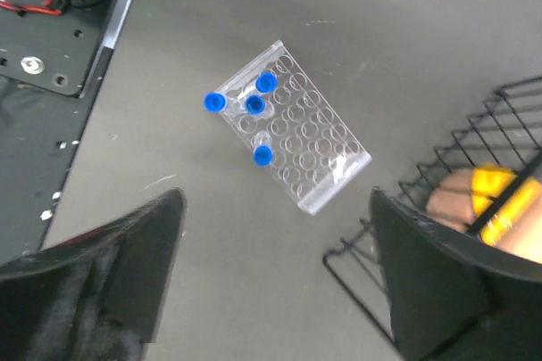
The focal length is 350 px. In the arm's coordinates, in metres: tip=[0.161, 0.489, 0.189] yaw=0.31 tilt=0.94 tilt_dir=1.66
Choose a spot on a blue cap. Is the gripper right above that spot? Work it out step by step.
Blue cap: at (266, 82)
Where the gripper would land: (222, 177)
Error right in the picture ≈ 0.017 m
Error up in the picture ≈ 0.068 m
Picture right, in the arm's axes = (cos(yaw), sin(yaw)) = (cos(0.31), sin(0.31)) = (0.952, 0.305)
Picture up, in the arm's axes = (-sin(yaw), cos(yaw)) = (-0.305, 0.952)
Move = error right · picture right + error up · picture up = 0.017 · (0.952, 0.305) + 0.068 · (-0.305, 0.952) = (-0.005, 0.070) m
New position = tip + move = (0.161, 0.489) + (-0.005, 0.070) = (0.156, 0.559) m
Length of the move = √((-0.005)² + 0.070²) = 0.070 m
Lined up (within 0.02 m)? 0.070 ≥ 0.02, so no
